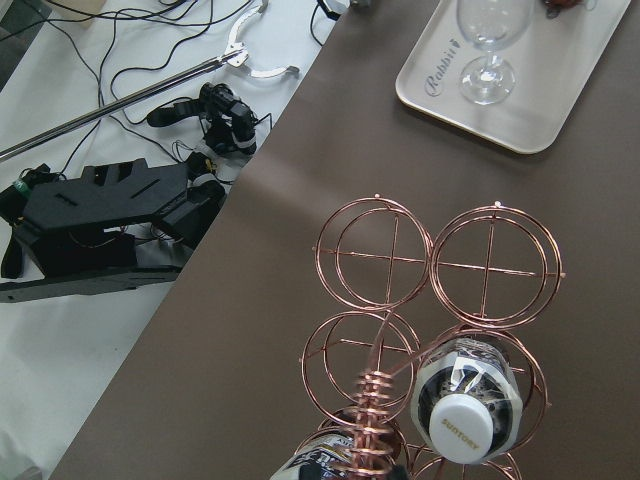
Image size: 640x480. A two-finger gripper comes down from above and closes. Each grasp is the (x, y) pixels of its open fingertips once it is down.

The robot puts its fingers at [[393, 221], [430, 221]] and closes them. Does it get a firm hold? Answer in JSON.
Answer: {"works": true}

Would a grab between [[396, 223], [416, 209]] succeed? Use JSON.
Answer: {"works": true}

